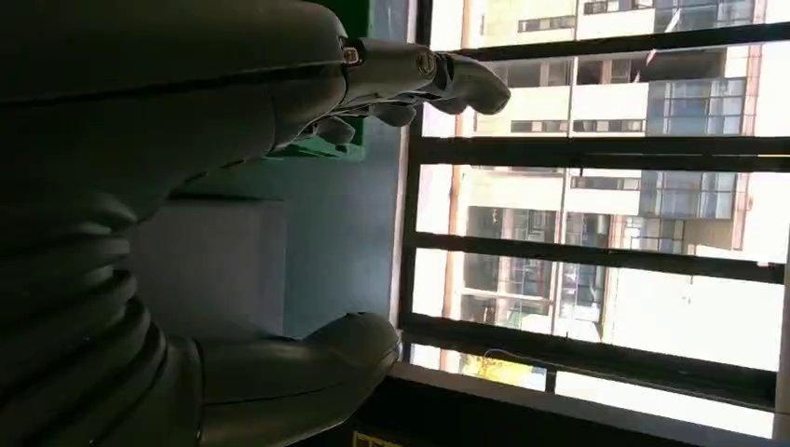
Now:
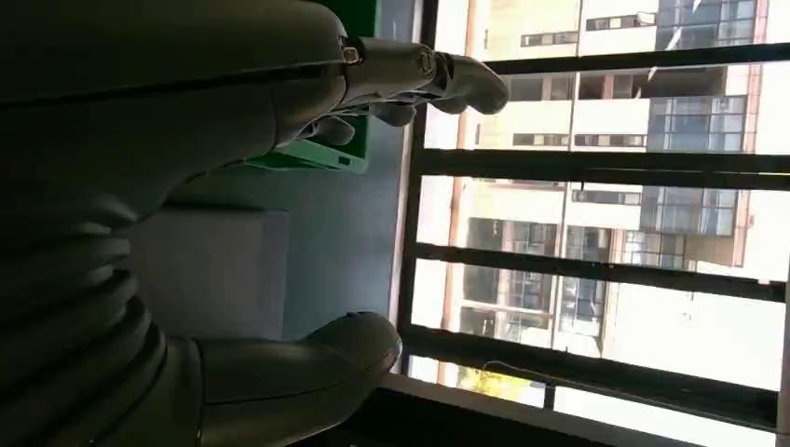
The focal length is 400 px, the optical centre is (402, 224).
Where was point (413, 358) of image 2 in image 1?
[414, 346]
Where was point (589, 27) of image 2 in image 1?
[587, 11]
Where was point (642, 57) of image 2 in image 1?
[640, 40]
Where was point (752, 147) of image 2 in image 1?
[751, 130]
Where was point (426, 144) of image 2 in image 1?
[424, 132]
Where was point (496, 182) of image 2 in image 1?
[494, 170]
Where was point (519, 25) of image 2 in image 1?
[516, 10]
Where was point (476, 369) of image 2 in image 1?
[477, 356]
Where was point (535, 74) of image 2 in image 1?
[532, 59]
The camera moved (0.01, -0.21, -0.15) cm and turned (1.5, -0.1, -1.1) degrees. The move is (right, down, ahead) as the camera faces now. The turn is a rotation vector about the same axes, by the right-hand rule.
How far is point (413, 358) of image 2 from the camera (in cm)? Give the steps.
Match in image 1: (414, 346)
Lens distortion: small
Without the rotation = (414, 346) rotated by (-1.5, 0.1, 1.1) degrees = (412, 358)
Parallax in x = 412 - 413 = -1 px, too small to triangulate
Depth by eye ~ 215.5 cm
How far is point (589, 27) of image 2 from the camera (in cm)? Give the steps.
Match in image 1: (587, 11)
Lens distortion: small
Without the rotation = (587, 11) rotated by (-1.5, 0.1, 1.1) degrees = (589, 28)
Parallax in y = 28 - 27 = 1 px, too small to triangulate
Depth by eye ~ 188.1 cm
